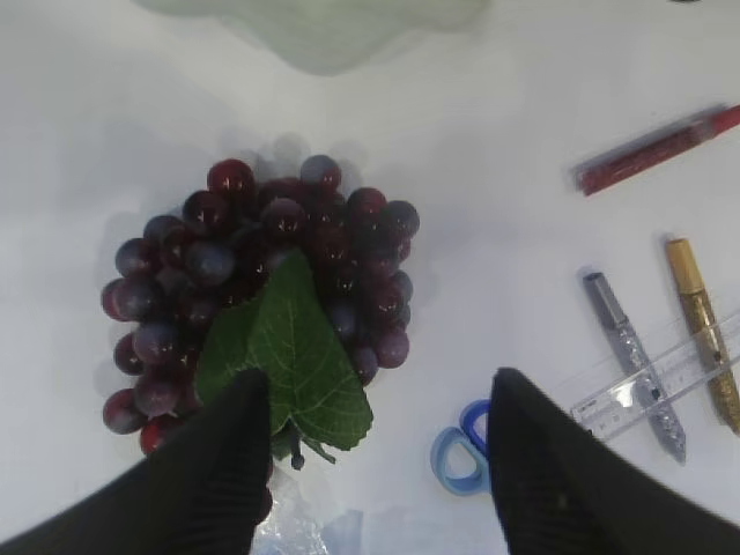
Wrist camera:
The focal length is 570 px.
- Find the depth of the spot at pixel <622, 121>. Reply in plain English.
- It's roughly 328 millimetres from the lens.
- Compute the depth of the spot at pixel <690, 153> in camera coordinates. Reply in plain English.
- The spot at pixel <690, 153> sits about 342 millimetres away.
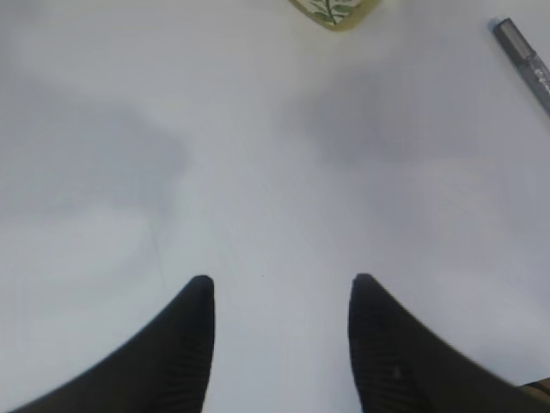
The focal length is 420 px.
- Find the depth of the spot at pixel <499, 269>. Reply in plain English.
- It's roughly 288 millimetres from the lens.
- Compute the depth of the spot at pixel <52, 384> in camera coordinates. Reply in plain English.
- The spot at pixel <52, 384> sits about 236 millimetres away.
